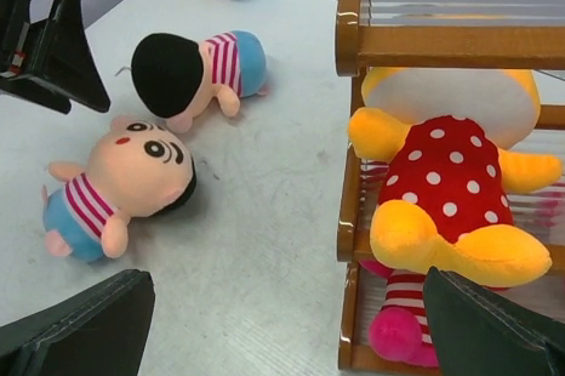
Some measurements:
Q1. Would the striped shirt seen at [90, 209] make it through a 2.2 centimetres-wide passage?
Options: No | Yes
A1. No

